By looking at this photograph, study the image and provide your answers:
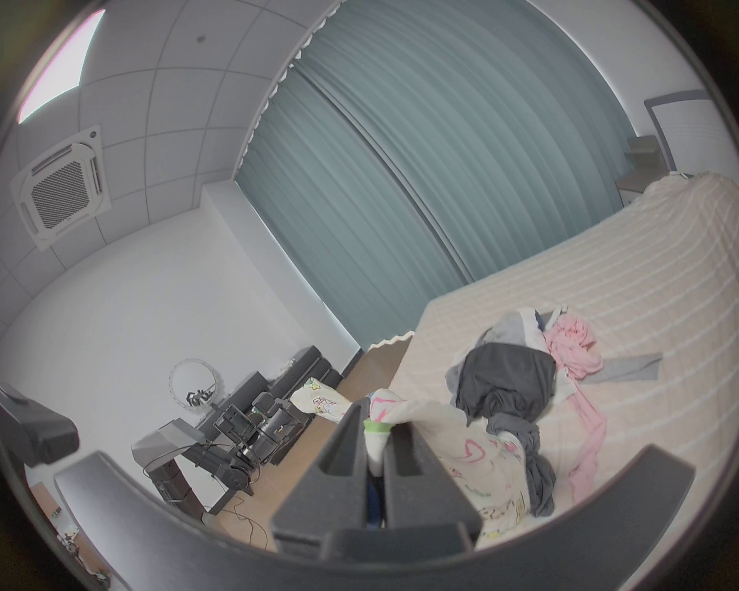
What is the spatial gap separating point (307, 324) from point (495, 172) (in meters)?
2.213

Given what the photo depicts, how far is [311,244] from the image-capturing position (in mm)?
2052

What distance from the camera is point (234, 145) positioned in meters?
1.655

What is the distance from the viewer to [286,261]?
2.274 m

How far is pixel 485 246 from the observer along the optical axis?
1.291m

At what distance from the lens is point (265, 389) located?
166.7 cm

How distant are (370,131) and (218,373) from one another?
257.4 centimetres

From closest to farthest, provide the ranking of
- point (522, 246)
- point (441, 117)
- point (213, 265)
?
point (441, 117) < point (522, 246) < point (213, 265)

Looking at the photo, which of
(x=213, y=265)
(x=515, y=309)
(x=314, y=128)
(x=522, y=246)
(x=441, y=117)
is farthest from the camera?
(x=213, y=265)

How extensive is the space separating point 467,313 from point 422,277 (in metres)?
0.735

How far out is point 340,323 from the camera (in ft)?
8.119

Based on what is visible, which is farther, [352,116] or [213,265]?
[213,265]

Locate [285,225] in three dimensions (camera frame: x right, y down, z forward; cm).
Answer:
(-94.7, -79.4, 209.5)

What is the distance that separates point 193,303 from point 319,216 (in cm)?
165.0

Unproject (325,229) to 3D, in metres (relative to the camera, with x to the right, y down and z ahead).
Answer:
(-0.428, -0.644, 1.878)

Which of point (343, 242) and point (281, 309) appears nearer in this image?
point (343, 242)

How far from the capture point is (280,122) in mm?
1463

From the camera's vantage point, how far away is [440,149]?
1099 millimetres

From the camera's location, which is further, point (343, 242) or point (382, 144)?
point (343, 242)

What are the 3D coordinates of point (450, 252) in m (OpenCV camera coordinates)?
(0.617, -0.328, 1.426)

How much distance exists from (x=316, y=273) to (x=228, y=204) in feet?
4.660

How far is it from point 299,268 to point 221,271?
96.0 centimetres

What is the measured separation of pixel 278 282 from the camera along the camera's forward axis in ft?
6.968
